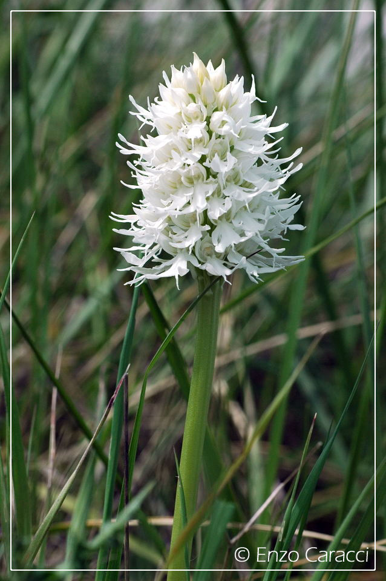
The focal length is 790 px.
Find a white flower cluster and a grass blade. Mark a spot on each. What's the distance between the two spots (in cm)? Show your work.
White flower cluster: at (207, 182), depth ≈ 22.0 cm
Grass blade: at (245, 451), depth ≈ 20.3 cm
Offset in the image plane ≈ 7.2 cm
Depth offset = 22.0 - 20.3 = 1.7 cm
Total distance = √(offset in the image plane² + depth offset²) = √(7.2² + 1.7²) = 7.4 cm
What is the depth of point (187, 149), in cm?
22.1
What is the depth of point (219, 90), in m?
0.225
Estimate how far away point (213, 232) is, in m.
0.218
